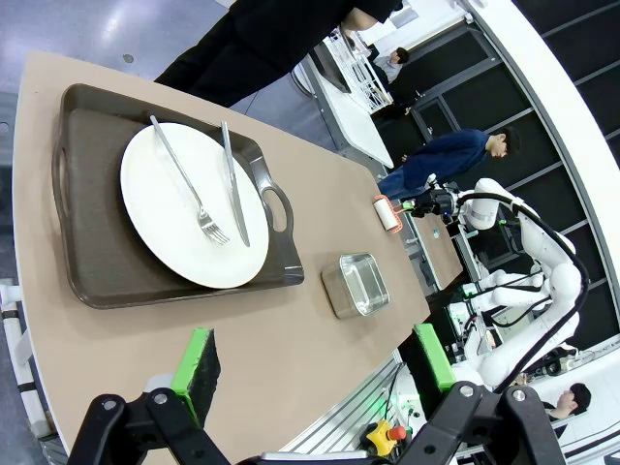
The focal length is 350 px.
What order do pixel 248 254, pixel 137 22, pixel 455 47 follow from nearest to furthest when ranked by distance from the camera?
pixel 248 254 → pixel 137 22 → pixel 455 47

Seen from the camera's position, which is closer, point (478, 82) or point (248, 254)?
point (248, 254)

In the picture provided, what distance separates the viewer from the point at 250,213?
55.1 centimetres

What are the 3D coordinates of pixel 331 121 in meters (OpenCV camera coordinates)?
(0.095, -0.486, 1.410)

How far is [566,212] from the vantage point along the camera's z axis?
347.2 cm

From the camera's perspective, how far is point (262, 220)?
1.851ft

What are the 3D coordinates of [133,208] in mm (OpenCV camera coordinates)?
(-200, -34, 366)

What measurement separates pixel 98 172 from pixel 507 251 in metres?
4.352

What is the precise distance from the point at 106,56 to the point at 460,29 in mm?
4341

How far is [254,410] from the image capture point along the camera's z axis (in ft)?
1.349

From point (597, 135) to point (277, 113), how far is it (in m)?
3.675

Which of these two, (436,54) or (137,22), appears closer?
(137,22)

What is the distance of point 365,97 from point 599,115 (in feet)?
11.158

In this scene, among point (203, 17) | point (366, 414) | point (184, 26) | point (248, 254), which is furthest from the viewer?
point (203, 17)

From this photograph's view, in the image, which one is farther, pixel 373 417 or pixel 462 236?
pixel 462 236

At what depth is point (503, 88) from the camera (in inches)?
146.75

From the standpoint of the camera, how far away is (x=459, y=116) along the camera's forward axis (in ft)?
13.493

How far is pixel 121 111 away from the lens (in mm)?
412

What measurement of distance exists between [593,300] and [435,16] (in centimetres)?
417.9

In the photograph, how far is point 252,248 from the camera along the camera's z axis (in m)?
0.523

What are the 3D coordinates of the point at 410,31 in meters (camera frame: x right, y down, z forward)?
(1.369, -2.798, 4.057)

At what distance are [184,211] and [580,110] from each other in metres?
4.566

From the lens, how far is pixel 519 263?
3726 mm
